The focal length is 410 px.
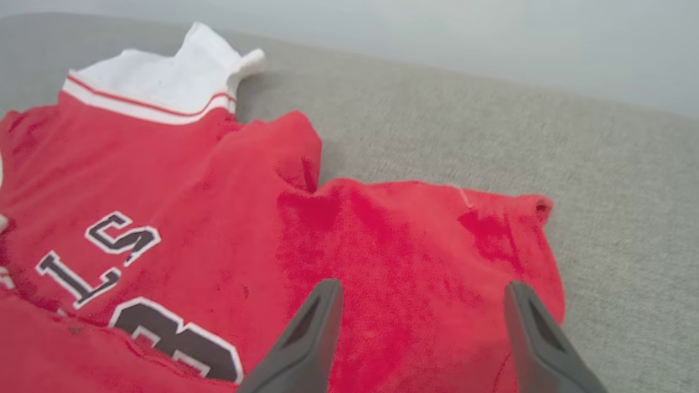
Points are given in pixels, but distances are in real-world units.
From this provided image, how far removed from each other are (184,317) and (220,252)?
0.116 feet

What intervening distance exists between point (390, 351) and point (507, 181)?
0.417 ft

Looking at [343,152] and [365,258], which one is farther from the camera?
[343,152]

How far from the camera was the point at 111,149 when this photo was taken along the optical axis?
0.302m

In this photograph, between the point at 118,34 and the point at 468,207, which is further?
the point at 118,34

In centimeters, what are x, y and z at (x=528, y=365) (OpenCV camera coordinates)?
(3.7, 3.6, 8.1)

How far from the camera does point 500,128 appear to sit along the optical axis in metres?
0.274

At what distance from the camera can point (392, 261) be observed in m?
0.199

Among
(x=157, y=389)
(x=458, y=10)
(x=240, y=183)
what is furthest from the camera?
(x=458, y=10)

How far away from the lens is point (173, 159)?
285 millimetres

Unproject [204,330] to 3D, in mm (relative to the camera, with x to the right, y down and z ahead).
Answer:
(-69, 65, 207)

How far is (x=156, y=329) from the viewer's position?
21.4 cm

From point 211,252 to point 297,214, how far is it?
50 millimetres

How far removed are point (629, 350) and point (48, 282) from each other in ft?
0.985

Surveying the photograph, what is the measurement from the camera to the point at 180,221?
0.804ft

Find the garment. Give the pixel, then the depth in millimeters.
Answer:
(157, 196), 266 millimeters

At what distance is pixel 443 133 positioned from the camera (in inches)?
10.91

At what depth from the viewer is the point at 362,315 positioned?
18.9 cm
